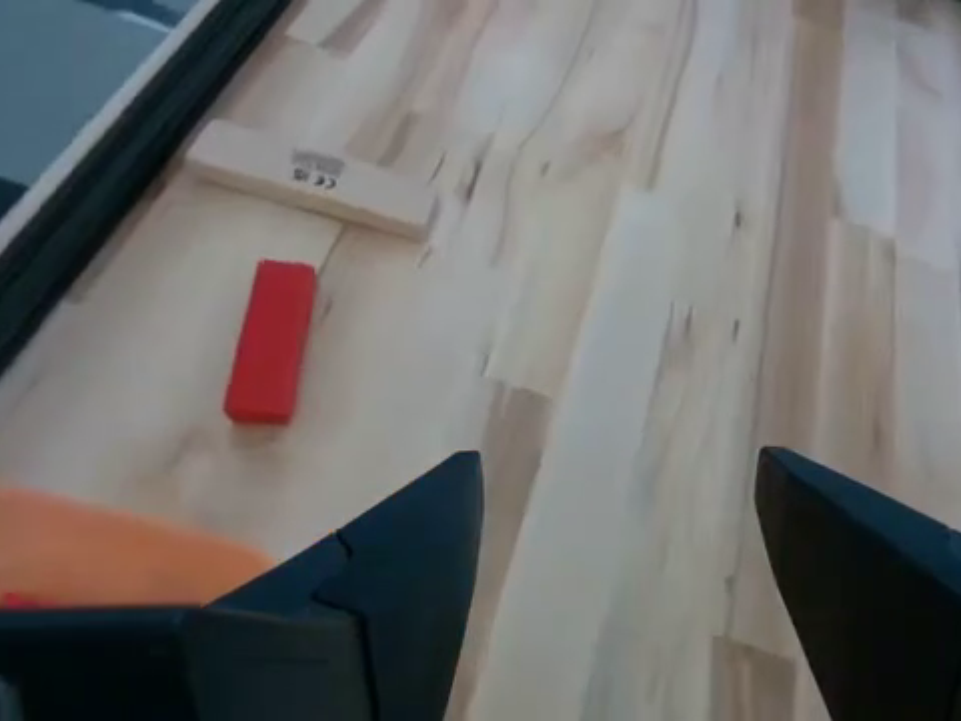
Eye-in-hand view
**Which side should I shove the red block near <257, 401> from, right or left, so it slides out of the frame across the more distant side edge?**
left

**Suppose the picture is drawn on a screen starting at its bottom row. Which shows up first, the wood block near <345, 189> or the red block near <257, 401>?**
the red block

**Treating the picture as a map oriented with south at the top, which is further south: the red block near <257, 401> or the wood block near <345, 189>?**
the wood block

